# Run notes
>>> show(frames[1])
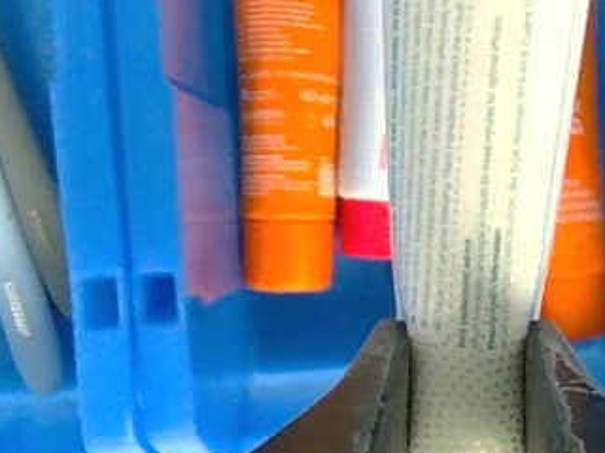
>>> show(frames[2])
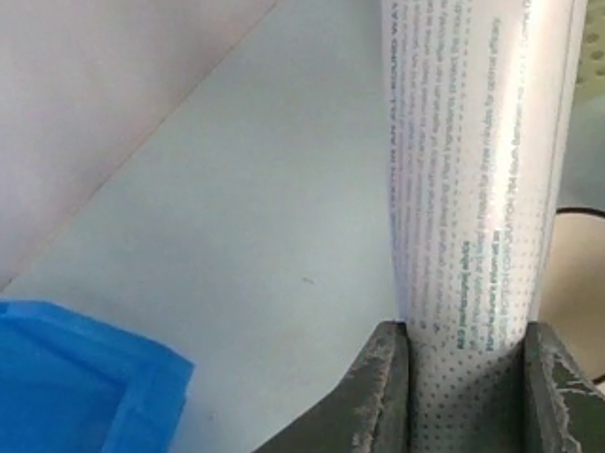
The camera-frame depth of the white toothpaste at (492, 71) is 11 cm.
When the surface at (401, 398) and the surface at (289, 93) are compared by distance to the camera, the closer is the surface at (401, 398).
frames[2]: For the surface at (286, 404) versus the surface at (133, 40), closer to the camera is the surface at (286, 404).
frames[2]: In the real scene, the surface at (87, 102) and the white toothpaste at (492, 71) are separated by 63 cm, point to point.
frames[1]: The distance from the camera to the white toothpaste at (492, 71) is 11 cm.
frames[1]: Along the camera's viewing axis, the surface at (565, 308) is 26 cm out.
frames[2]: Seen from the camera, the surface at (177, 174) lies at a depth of 68 cm.
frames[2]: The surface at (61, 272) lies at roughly 68 cm from the camera.
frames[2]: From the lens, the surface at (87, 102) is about 70 cm away.
